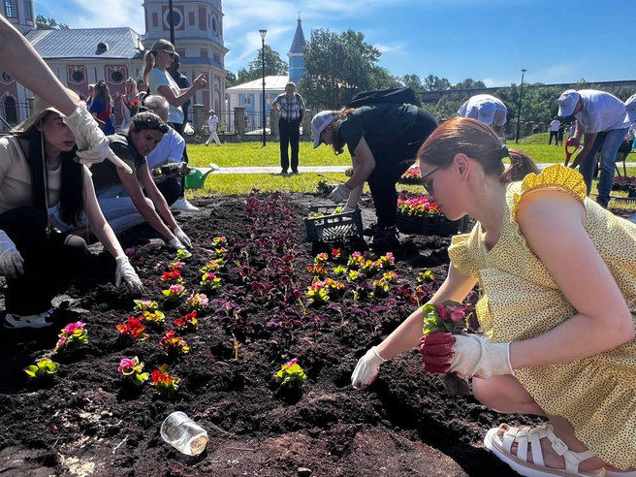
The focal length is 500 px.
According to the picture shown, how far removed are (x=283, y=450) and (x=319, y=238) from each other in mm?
2977

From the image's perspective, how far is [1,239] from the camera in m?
2.67

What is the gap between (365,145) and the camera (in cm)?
446

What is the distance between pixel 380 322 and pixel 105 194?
313cm

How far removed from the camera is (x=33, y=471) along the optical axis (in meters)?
1.78

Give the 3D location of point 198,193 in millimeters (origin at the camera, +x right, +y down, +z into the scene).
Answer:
(-1847, -695, 7722)

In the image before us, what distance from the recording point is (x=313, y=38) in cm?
5122

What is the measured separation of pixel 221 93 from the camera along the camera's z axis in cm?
4645

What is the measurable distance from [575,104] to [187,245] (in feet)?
16.1

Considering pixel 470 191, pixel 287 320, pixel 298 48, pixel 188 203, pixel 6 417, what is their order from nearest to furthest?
1. pixel 470 191
2. pixel 6 417
3. pixel 287 320
4. pixel 188 203
5. pixel 298 48

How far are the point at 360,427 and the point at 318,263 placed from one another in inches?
85.8

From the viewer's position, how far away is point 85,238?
387 centimetres

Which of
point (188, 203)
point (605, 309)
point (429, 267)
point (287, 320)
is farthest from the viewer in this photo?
point (188, 203)

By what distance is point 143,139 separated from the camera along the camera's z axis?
4129 millimetres

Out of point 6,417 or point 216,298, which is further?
point 216,298

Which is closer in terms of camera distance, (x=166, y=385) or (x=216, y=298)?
(x=166, y=385)

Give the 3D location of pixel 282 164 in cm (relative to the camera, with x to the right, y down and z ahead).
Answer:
(-76, -159, 1074)

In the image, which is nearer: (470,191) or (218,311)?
(470,191)

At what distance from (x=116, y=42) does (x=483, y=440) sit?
48737mm

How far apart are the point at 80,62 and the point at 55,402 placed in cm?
4621

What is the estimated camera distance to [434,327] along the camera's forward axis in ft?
5.33

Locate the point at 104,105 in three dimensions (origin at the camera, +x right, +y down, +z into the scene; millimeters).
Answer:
(-3818, -2381, 8952)

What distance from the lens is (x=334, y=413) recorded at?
6.69ft
